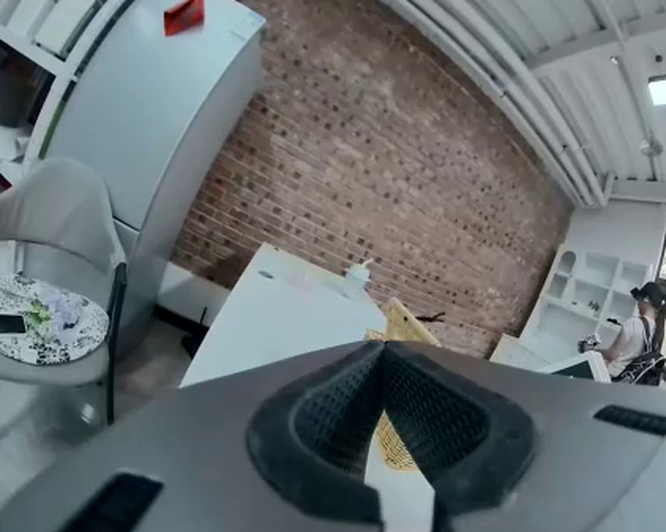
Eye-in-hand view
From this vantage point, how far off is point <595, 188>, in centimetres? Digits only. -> 143.2
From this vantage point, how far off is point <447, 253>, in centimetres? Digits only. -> 172.6
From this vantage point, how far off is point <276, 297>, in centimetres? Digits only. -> 73.9
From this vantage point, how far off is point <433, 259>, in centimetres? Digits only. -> 171.0
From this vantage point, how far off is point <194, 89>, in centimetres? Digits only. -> 62.4
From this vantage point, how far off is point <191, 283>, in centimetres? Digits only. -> 139.7
